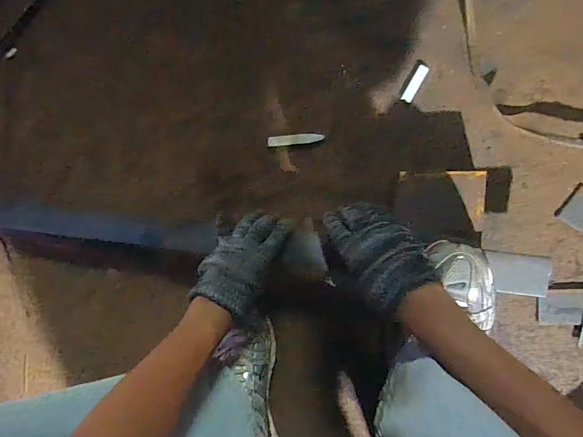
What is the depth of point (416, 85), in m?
0.49
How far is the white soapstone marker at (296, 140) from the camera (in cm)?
52.3
